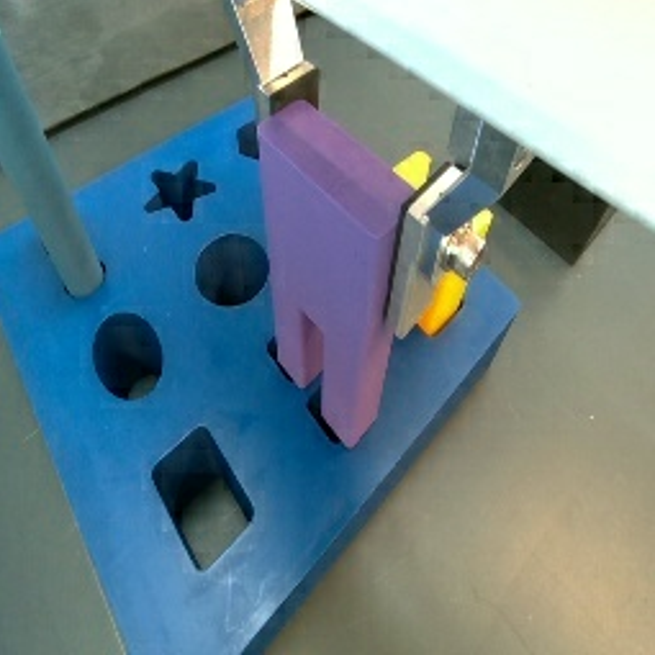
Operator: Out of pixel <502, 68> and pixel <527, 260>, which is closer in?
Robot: The closer one is pixel <502, 68>.
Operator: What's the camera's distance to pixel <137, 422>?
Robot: Maybe 7.3 in.
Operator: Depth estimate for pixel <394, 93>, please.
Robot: Its depth is about 16.6 in.
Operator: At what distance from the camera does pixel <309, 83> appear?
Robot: Estimated at 5.7 in.
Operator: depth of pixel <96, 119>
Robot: Roughly 14.7 in.
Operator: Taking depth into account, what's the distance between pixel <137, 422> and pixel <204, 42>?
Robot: Just about 13.9 in.
